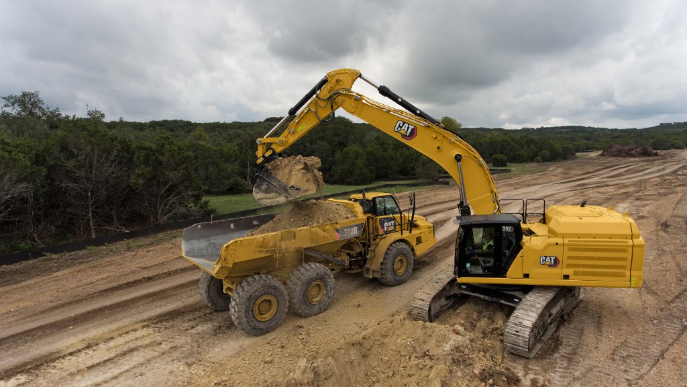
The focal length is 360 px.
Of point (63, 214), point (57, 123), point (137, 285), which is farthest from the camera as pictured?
point (57, 123)

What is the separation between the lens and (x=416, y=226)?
9.16 meters

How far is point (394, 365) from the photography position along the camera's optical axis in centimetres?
532

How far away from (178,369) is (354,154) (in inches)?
1198

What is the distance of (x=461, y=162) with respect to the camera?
24.4ft

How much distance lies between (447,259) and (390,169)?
89.7ft

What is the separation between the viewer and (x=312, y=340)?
20.4 feet

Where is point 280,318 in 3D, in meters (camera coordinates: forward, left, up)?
(6.59, 1.16, -2.32)

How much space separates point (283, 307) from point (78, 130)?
1271 cm

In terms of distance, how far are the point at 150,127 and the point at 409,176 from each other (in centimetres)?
5354

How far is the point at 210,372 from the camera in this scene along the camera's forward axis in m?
5.41

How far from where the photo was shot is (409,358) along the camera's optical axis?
17.6 ft

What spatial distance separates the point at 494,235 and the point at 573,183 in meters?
23.1

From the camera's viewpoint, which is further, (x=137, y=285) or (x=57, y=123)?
(x=57, y=123)

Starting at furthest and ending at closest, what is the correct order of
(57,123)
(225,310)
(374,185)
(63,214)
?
(374,185) → (57,123) → (63,214) → (225,310)

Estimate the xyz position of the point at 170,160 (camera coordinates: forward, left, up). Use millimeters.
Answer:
(16453, 8011, 1534)

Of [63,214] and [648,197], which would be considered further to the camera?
[648,197]

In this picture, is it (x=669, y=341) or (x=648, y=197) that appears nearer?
(x=669, y=341)

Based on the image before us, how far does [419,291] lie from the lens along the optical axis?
6.79 metres

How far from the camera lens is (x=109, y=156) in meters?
14.7

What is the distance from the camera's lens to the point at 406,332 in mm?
5973

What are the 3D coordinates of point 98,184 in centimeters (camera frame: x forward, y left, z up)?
(1458, 1004, 37)

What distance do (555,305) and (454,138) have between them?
3.63 m
